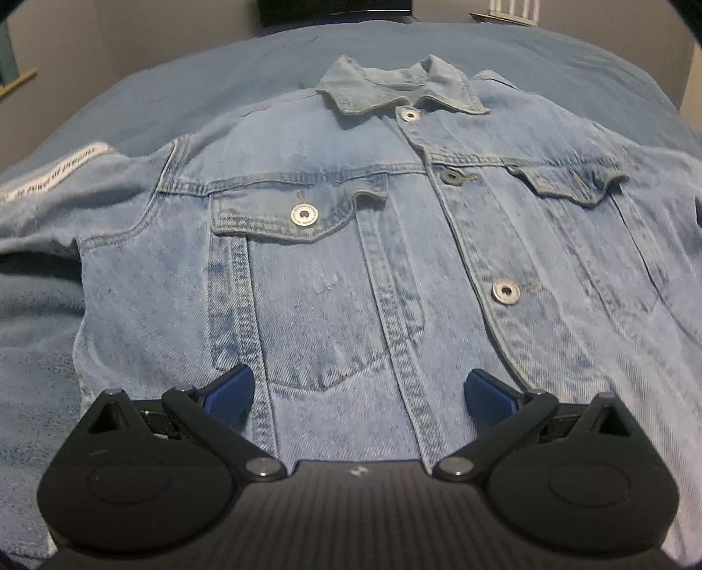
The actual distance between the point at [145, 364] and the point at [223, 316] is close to 5.1 cm.
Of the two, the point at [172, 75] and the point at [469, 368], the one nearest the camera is the point at [469, 368].
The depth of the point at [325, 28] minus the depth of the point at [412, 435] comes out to 51.5 cm.
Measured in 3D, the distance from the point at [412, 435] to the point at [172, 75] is 84.1 cm.
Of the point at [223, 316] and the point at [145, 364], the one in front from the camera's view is the point at [145, 364].
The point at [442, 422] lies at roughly 13.9 cm from the camera.
